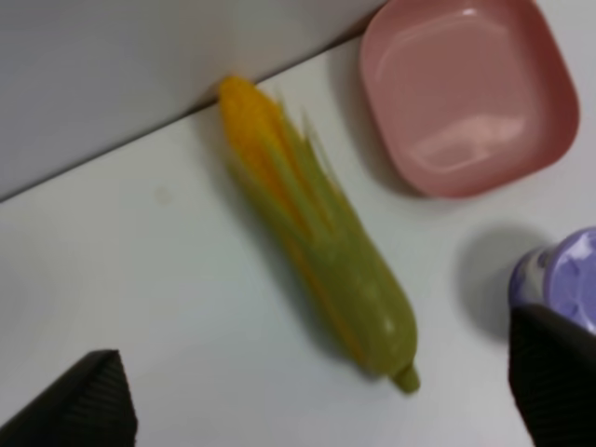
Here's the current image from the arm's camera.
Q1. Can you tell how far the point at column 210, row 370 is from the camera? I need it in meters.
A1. 0.303 m

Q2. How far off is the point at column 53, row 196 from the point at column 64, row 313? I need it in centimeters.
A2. 6.1 cm

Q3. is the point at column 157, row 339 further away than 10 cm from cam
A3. yes

